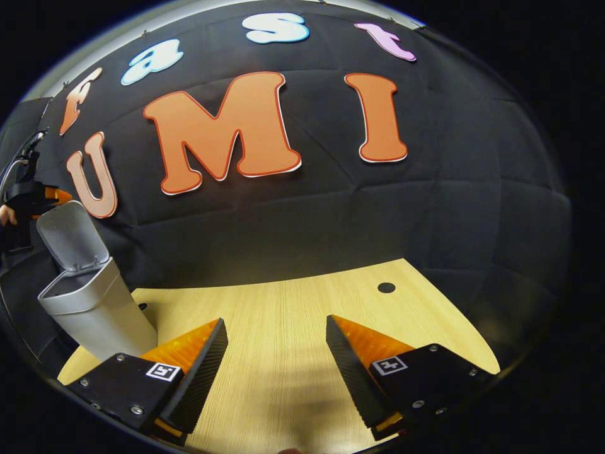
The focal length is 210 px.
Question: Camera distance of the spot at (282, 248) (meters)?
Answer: 0.596 m

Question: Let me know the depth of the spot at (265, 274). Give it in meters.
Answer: 0.635 m

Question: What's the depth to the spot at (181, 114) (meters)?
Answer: 0.370 m

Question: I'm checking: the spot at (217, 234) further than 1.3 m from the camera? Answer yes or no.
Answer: no

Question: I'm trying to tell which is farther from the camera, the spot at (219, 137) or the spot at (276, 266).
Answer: the spot at (276, 266)

